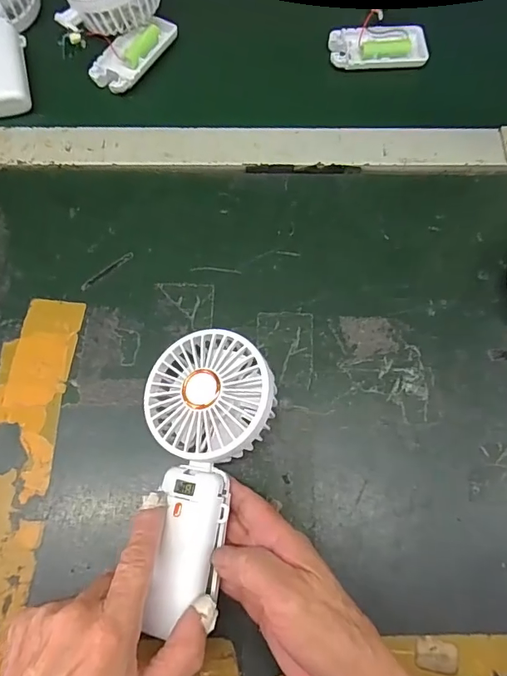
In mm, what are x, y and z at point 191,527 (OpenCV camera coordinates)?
(-37, 114, 278)

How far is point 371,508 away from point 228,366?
5.82 inches

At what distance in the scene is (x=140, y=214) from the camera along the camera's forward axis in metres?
0.403

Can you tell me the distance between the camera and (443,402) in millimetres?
359

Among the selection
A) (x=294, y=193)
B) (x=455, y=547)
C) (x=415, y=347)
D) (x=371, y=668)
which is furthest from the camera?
(x=294, y=193)

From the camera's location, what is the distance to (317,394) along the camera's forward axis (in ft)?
1.177

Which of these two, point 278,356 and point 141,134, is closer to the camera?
point 278,356

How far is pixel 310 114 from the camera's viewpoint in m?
0.686

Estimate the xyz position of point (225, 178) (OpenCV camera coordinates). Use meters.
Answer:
(-0.025, -0.144, 0.418)

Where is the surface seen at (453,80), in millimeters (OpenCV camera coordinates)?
(259, -334, 597)

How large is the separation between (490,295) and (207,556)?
304 mm

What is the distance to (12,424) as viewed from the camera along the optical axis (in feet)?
1.129

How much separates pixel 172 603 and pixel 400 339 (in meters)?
0.251

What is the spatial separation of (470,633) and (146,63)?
53.9 centimetres

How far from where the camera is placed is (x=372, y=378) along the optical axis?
36.4 cm

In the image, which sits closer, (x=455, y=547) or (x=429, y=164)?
(x=455, y=547)

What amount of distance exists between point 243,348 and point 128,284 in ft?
0.436

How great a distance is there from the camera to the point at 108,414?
1.141 ft

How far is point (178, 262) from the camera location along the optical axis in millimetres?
392

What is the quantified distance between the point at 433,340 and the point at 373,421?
86 millimetres

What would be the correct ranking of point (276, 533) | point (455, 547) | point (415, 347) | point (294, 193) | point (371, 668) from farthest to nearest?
1. point (294, 193)
2. point (415, 347)
3. point (455, 547)
4. point (276, 533)
5. point (371, 668)

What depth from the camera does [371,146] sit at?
424mm

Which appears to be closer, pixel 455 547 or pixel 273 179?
pixel 455 547
